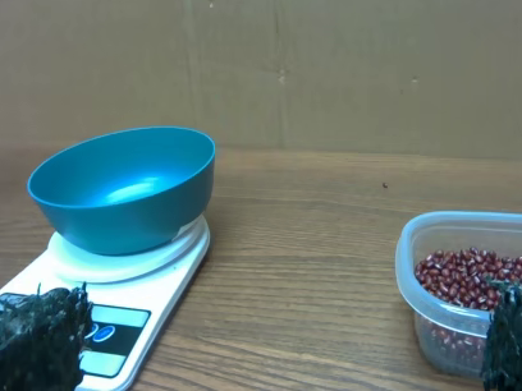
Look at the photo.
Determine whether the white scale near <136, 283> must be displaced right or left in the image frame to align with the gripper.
Right.
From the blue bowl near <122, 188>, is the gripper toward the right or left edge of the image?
Right.
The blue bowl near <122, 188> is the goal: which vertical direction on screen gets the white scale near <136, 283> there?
Up.
